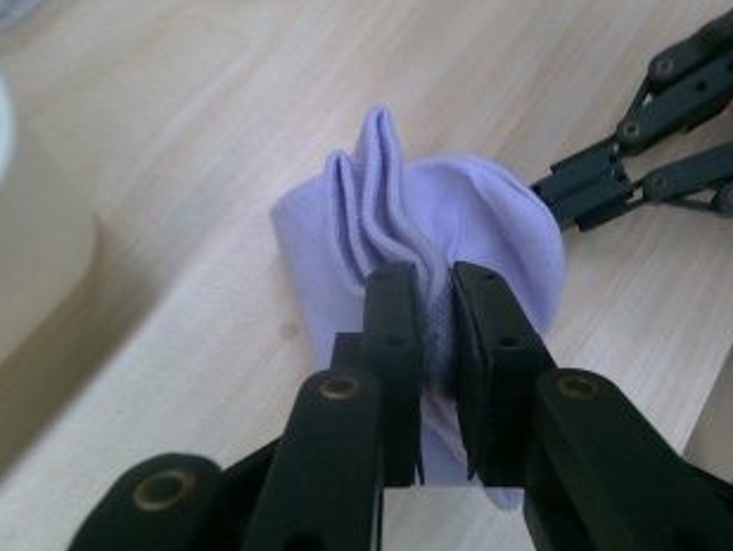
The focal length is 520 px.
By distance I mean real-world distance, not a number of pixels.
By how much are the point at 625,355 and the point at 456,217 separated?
126 millimetres

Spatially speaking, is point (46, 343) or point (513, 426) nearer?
point (513, 426)

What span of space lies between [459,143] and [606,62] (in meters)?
0.09

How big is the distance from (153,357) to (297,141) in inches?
3.62

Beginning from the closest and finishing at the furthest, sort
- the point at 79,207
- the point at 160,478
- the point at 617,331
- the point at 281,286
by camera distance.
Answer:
the point at 160,478 → the point at 79,207 → the point at 281,286 → the point at 617,331

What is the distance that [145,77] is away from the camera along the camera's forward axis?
0.19m

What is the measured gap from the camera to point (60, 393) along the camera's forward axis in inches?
6.43

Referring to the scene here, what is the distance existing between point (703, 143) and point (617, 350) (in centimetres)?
10.9

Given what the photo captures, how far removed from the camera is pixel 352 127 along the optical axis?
0.655 feet

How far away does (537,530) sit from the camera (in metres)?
0.07

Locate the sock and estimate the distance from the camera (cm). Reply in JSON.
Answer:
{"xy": [437, 214], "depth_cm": 11.5}

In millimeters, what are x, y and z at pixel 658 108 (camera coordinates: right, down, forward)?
(95, -54, 163)

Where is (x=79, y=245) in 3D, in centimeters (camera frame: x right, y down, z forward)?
(-8.8, -0.9, 15.9)

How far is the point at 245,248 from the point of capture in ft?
0.60

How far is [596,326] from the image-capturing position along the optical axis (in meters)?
0.20

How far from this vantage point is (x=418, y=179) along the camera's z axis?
117 mm

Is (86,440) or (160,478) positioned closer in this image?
(160,478)

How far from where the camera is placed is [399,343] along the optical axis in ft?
0.25
